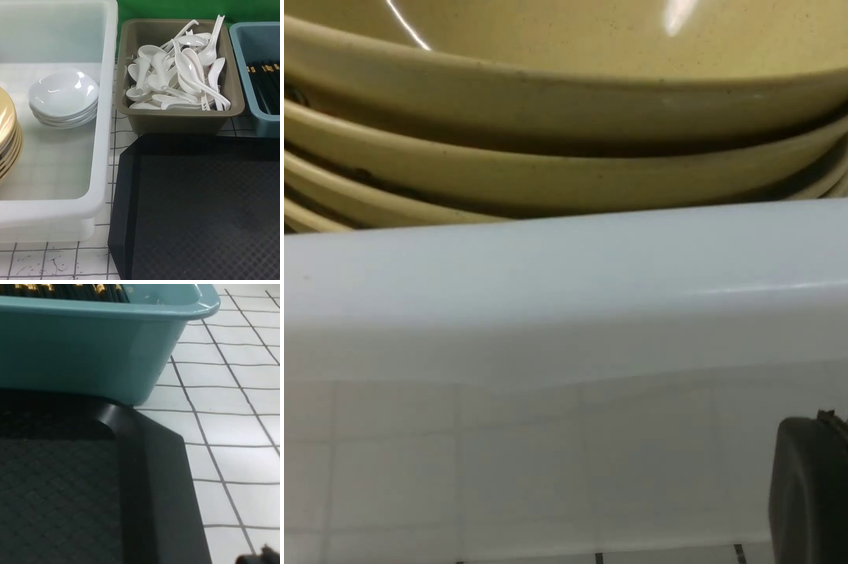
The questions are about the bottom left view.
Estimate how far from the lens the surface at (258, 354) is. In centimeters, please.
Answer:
53.2 centimeters
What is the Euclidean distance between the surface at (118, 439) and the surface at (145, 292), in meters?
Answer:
0.207 meters
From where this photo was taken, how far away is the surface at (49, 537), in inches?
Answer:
11.7 inches
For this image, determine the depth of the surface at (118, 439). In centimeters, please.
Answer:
38.3 centimeters
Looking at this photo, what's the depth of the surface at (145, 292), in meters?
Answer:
0.536 meters
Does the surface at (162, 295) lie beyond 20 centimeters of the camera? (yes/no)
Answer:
yes
